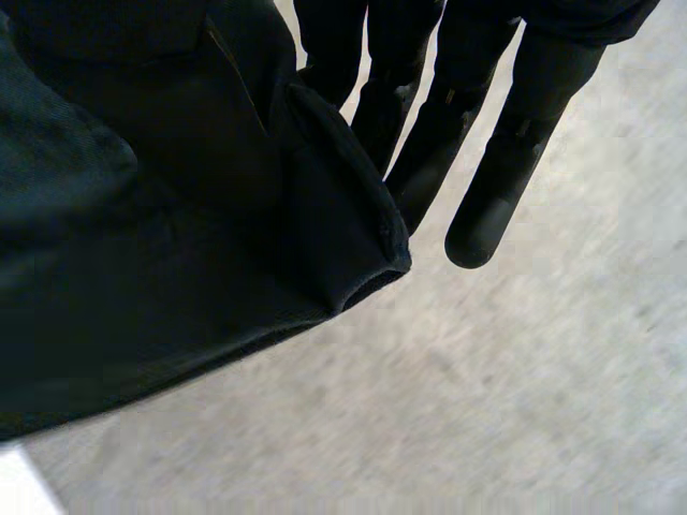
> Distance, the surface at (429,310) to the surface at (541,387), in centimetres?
~19.9 cm
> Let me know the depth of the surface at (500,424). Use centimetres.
Close to 62.2 cm.
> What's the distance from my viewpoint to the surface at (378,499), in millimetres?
609 mm or so.
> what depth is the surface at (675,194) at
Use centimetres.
The camera is 69.5 cm from the surface at (675,194).
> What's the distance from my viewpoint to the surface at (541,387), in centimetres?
63.1 cm or so.
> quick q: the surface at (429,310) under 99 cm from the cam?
Yes
